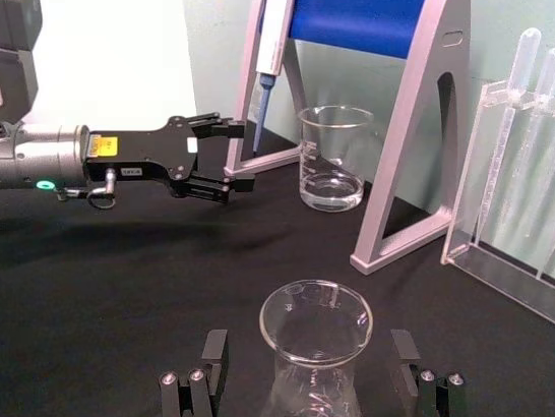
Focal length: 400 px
the spot at pixel (266, 161) camera distance: 24.9 inches
the spot at pixel (306, 323) depth estimate: 7.2 inches
the spot at pixel (176, 170) depth estimate: 14.1 inches
range to the spot at pixel (488, 392): 11.2 inches
depth order the spot at pixel (89, 370) vs the spot at pixel (233, 69) - farther: the spot at pixel (233, 69)
the spot at pixel (452, 191) distance from lens: 17.8 inches
